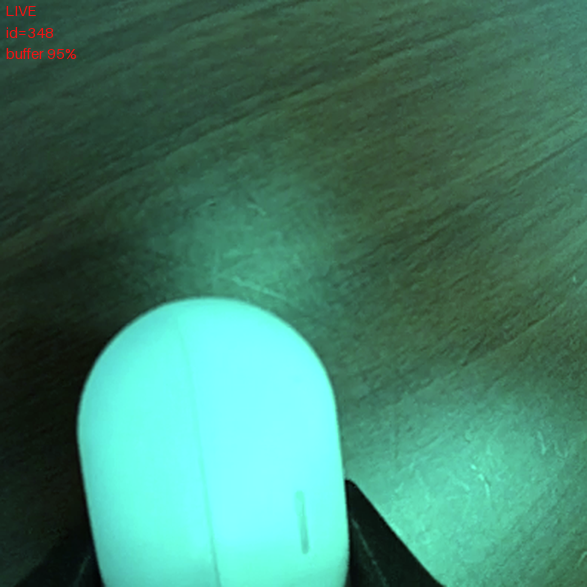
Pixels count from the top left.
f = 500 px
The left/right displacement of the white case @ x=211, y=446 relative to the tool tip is 0.3 centimeters left.
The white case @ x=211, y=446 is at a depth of 6.7 centimeters.
